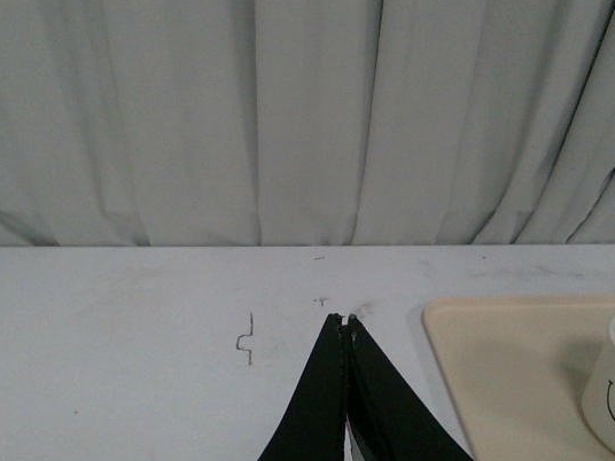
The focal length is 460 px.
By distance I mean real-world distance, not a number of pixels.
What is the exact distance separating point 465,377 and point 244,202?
0.30 metres

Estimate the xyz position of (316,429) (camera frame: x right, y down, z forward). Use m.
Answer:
(0.001, 0.029, 0.067)

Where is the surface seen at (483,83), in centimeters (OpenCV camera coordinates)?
(18.7, -15.7, 48.9)

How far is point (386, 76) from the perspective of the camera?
462 mm

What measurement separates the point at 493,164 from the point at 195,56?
1.186 ft

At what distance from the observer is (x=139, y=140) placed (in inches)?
19.17

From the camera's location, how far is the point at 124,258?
1.897 feet

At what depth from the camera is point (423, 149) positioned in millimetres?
517

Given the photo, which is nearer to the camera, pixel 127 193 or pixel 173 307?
pixel 173 307

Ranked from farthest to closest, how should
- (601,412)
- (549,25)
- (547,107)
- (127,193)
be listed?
1. (127,193)
2. (547,107)
3. (549,25)
4. (601,412)

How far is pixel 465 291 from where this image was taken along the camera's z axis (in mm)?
537

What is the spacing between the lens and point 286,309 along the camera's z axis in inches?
19.79

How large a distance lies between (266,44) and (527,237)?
424mm

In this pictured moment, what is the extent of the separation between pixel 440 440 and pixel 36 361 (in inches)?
18.35

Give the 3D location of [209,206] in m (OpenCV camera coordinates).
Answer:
(-0.120, -0.029, 0.554)

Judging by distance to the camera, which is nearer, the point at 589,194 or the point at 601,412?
the point at 601,412

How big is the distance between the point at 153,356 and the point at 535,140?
0.47 metres

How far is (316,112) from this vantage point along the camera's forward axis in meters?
0.48

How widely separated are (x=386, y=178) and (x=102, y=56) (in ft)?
1.08

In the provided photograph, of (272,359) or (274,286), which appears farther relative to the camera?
(274,286)

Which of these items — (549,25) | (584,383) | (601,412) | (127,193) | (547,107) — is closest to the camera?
(601,412)

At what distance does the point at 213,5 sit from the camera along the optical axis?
418mm

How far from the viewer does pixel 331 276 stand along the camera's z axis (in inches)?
21.81
